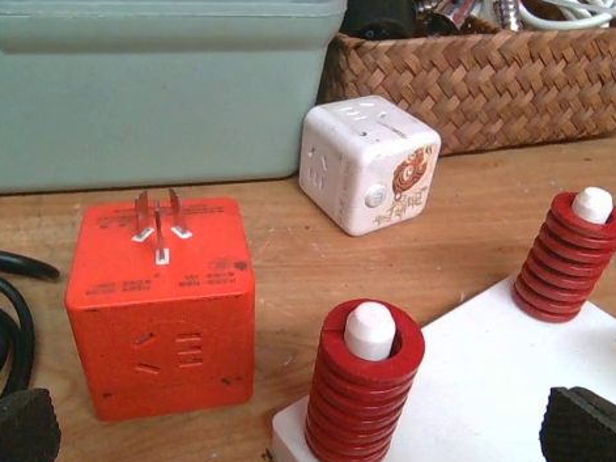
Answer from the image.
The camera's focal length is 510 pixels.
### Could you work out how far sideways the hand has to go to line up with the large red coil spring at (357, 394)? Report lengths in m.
0.016 to the right

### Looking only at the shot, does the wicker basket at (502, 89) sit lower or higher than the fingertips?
higher

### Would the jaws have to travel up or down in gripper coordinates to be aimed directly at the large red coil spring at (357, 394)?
down

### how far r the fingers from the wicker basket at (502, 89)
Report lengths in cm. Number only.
30.5

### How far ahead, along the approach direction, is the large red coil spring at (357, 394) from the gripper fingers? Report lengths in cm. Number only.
3.5

